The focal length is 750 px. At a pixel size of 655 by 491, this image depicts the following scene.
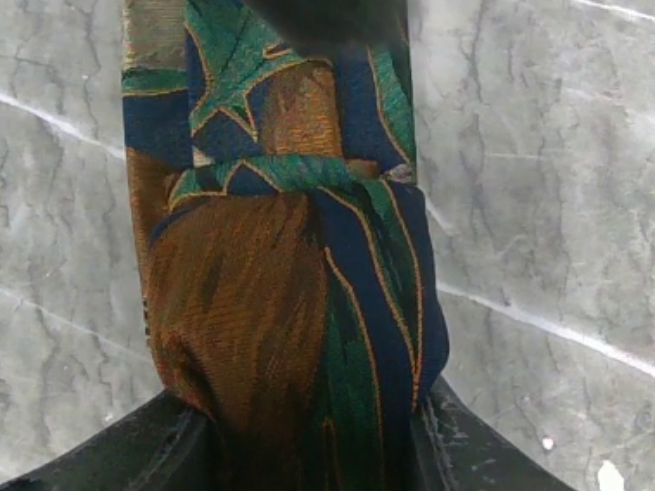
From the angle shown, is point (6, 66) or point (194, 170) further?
point (6, 66)

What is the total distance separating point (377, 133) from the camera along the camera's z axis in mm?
161

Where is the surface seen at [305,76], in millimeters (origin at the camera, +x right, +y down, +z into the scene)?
(-5, -36, 161)

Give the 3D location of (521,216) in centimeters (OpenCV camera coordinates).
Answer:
(4.3, -0.6, 16.6)

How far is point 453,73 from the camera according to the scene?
173 millimetres

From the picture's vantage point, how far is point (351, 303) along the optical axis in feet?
0.387

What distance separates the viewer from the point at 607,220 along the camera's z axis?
16.4cm

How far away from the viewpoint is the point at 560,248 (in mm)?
164

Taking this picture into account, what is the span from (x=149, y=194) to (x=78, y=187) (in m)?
0.021

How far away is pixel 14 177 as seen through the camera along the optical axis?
17.5 centimetres

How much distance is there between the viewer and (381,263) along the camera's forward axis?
0.394 feet

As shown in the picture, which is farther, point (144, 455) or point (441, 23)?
point (441, 23)

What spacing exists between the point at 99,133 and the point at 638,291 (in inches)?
5.01

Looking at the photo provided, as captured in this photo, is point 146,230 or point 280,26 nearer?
point 280,26

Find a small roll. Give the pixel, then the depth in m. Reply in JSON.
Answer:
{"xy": [292, 299], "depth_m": 0.117}

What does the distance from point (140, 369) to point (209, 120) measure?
56mm

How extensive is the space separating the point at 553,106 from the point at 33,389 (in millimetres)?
133

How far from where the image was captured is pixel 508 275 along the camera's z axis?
0.536ft
